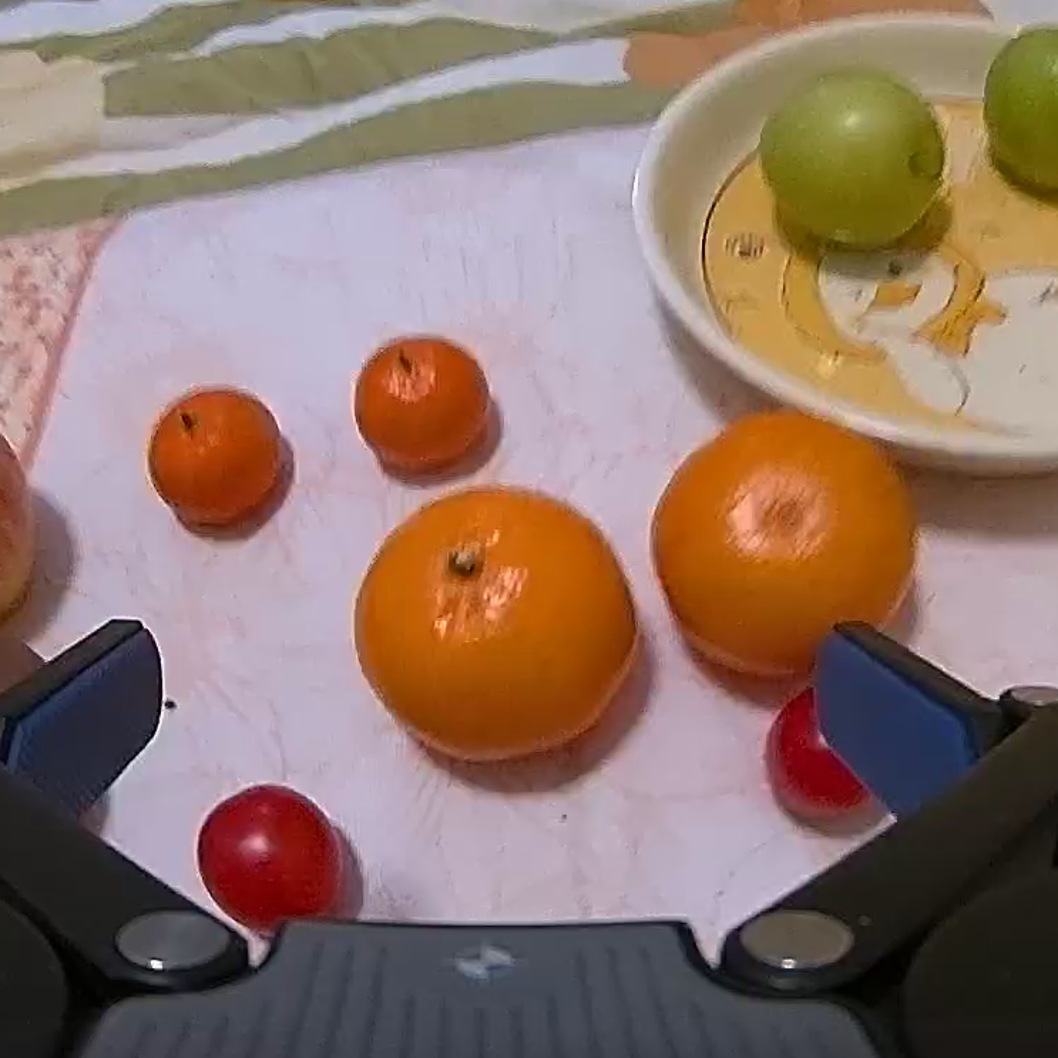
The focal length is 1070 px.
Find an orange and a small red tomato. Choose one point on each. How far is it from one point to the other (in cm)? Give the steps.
Orange: at (491, 613), depth ≈ 20.9 cm
Small red tomato: at (269, 857), depth ≈ 20.1 cm
Gap in the image plane ≈ 6.9 cm
Depth gap = 20.9 − 20.1 = 0.8 cm
Straight-line distance = √(gap in the image plane² + depth gap²) = √(6.9² + 0.8²) = 6.9 cm
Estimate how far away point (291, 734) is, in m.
0.246
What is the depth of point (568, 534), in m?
0.219
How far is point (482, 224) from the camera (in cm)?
36.0
